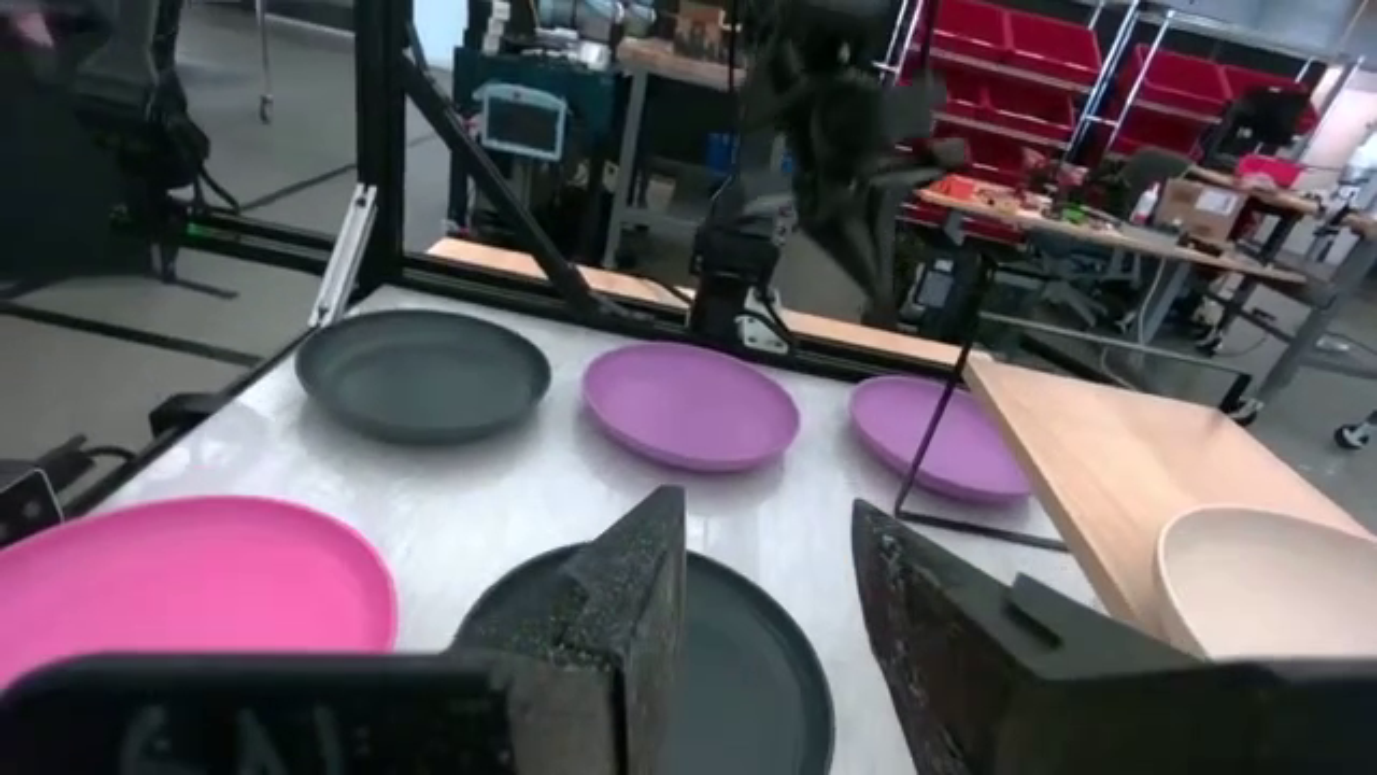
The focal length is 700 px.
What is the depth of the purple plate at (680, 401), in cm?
60.4
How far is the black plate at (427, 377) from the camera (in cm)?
52.5
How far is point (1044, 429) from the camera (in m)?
0.41
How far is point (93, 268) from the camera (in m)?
2.19
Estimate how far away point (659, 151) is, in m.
3.04
